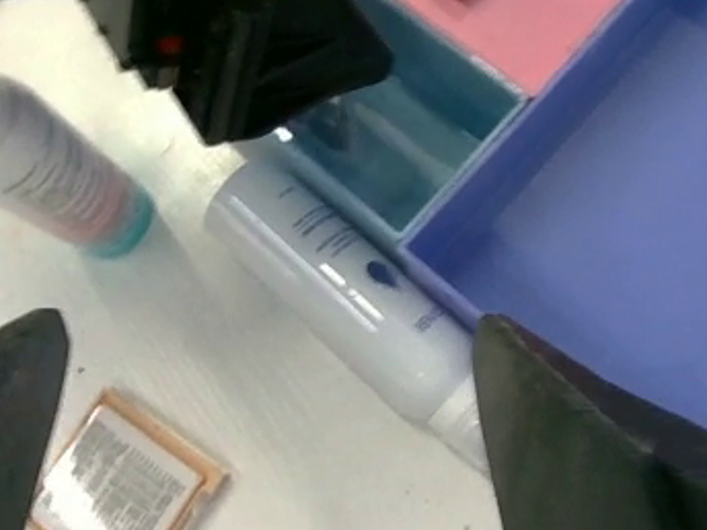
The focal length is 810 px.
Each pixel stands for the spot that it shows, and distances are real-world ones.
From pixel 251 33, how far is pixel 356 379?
185 millimetres

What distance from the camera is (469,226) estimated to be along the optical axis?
1.190 ft

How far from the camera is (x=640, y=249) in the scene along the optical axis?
0.359 meters

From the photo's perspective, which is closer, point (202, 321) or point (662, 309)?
point (662, 309)

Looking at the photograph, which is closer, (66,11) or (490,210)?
(490,210)

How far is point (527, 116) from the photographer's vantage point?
30.5 cm

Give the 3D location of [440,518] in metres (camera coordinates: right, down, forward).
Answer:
(0.036, 0.107, 0.348)

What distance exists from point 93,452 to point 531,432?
11.57 inches

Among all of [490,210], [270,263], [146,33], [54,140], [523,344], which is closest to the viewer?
[523,344]

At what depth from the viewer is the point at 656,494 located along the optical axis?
0.078 meters

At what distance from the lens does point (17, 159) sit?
0.275 meters

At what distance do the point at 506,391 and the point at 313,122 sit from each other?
27.3cm

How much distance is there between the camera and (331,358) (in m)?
0.366

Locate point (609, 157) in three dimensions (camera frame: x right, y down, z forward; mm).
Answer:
(115, -49, 369)

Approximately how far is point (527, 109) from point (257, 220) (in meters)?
0.118

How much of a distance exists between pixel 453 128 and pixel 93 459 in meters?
0.225

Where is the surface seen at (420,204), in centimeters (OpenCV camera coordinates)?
(3.0, -2.8, 37.2)

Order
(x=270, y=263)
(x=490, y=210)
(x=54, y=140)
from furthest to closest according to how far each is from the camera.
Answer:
(x=490, y=210), (x=270, y=263), (x=54, y=140)

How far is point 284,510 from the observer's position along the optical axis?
1.164 ft

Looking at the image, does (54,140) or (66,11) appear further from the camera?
(66,11)

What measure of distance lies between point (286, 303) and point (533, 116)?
128 mm

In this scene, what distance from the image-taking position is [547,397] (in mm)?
111

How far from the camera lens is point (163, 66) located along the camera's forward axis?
0.245m
